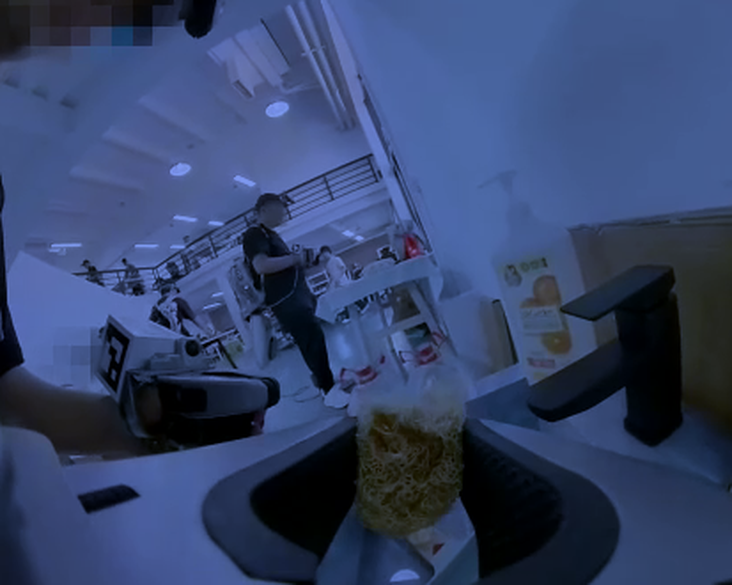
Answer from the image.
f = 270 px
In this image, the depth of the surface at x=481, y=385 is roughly 0.42 meters.
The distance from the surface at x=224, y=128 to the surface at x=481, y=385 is 6.44 meters.
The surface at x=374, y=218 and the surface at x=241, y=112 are 3.58 meters apart.
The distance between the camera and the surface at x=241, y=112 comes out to 4.66 meters.
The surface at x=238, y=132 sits 5.00 meters from the camera.
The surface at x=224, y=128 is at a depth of 4.81 meters.
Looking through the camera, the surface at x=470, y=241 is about 1.05 meters away.
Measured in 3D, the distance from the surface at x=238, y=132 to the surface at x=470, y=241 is 5.94 meters.
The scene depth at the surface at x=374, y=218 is 5.97 meters.
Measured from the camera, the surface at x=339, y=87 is 4.60 meters away.
